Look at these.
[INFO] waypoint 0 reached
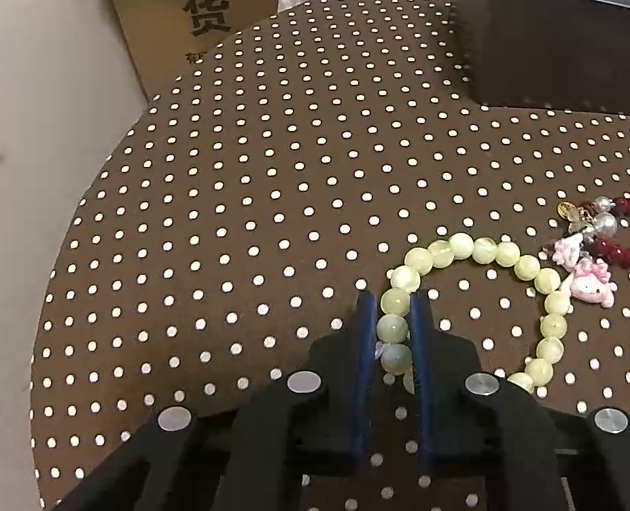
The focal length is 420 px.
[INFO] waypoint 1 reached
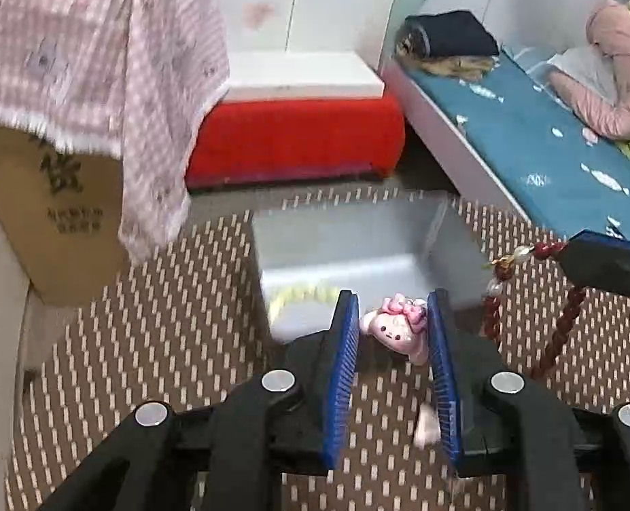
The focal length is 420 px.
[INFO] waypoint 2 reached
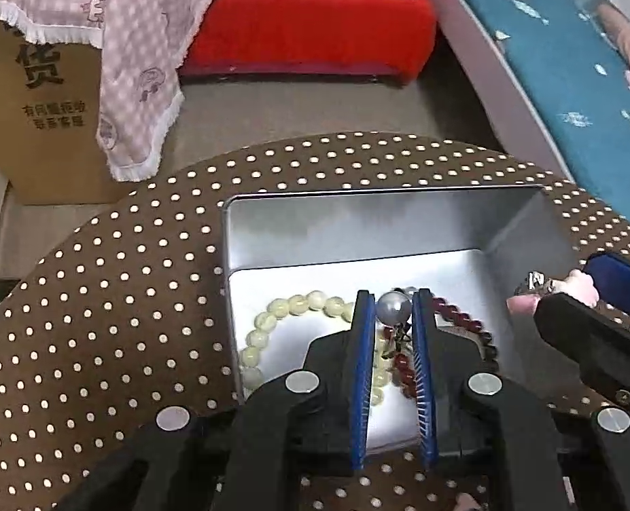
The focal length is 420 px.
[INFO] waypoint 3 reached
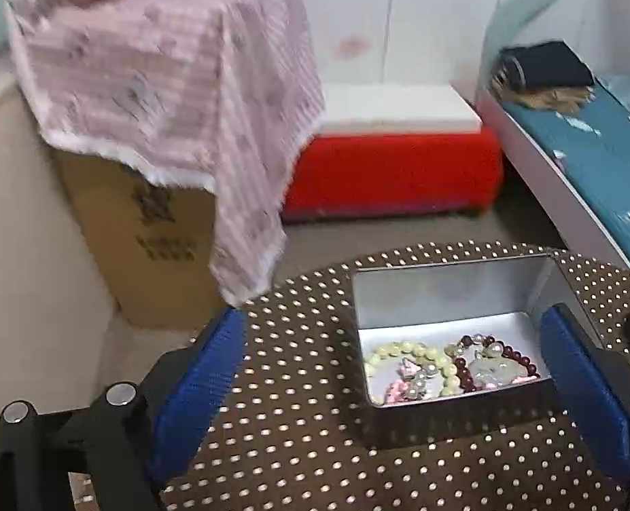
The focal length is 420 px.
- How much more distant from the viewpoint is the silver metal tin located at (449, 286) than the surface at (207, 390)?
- 17.4 cm.
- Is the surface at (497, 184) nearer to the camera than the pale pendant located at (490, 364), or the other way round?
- The pale pendant located at (490, 364).
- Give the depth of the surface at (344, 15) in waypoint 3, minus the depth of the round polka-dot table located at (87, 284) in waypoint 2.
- 107.1 cm.
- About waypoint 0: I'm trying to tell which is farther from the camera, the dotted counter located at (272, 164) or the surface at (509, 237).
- The dotted counter located at (272, 164).
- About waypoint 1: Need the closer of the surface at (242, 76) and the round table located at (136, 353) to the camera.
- The round table located at (136, 353).
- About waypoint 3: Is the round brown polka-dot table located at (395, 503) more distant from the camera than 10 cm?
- Yes.
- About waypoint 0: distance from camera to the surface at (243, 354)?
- 14.1 cm.
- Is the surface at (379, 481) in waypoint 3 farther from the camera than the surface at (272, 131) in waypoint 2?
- No.
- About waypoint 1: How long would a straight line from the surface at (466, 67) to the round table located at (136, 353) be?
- 140.3 cm.
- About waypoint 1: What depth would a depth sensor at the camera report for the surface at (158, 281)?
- 30.3 cm.
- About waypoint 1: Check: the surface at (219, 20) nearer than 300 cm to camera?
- Yes.
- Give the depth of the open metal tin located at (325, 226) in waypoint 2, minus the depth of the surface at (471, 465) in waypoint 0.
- 10.8 cm.
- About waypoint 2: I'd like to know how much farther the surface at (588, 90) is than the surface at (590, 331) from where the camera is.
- 74.7 cm.
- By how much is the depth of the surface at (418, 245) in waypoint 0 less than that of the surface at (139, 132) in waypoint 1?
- 48.6 cm.
